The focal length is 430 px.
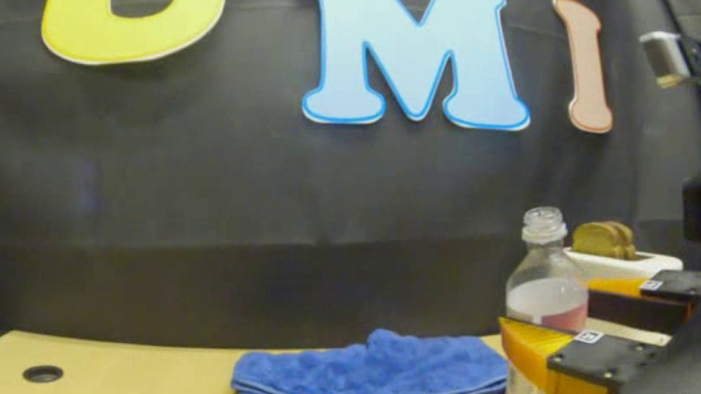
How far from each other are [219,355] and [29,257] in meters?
0.346

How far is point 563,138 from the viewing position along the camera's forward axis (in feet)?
2.324

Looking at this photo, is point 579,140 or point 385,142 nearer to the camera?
point 385,142

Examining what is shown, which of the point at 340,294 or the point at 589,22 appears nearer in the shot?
the point at 340,294

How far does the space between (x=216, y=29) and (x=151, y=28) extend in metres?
0.101

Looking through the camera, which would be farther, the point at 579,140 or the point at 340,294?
the point at 579,140

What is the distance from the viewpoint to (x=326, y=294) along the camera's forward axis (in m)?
0.608

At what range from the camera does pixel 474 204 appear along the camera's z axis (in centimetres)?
66.1

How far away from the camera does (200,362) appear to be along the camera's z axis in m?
0.523

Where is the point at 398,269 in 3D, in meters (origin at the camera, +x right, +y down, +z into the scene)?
(0.075, 0.125, 0.633)

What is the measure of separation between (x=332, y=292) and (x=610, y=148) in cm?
65.2

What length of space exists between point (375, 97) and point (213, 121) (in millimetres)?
248

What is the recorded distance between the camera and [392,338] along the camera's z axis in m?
0.522

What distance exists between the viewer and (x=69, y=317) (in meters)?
0.524

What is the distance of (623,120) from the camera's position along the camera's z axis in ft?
2.496

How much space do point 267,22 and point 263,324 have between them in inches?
20.74

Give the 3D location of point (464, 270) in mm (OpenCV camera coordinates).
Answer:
(190, 133, 660)

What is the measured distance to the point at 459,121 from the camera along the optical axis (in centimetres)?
65.2

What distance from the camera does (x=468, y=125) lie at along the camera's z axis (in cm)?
65.7

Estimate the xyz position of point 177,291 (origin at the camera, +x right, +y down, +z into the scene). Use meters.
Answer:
(-0.249, 0.157, 0.557)

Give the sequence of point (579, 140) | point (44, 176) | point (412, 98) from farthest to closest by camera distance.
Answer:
point (579, 140)
point (412, 98)
point (44, 176)

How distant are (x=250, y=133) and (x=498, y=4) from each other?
547 millimetres

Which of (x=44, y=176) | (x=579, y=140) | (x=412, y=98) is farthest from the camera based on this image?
(x=579, y=140)
